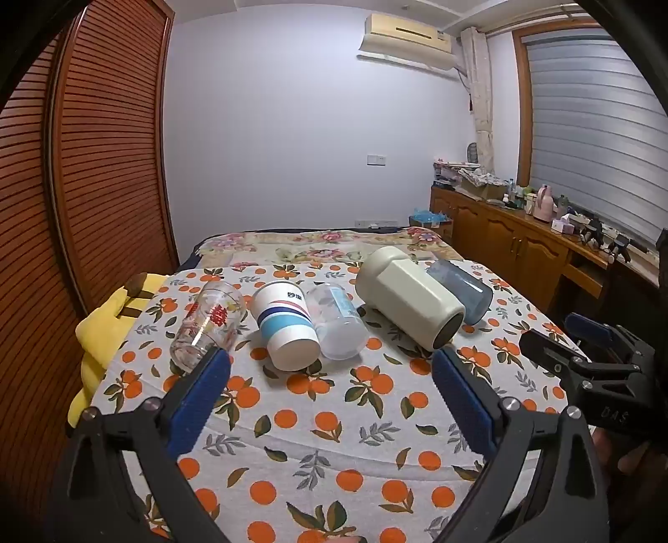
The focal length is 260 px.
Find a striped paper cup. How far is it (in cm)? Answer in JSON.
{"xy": [279, 310], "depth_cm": 26.0}
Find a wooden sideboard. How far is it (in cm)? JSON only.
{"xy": [532, 257], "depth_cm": 117.6}
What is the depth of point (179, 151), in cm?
168.5
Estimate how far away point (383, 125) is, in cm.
190.9
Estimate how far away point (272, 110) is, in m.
1.706
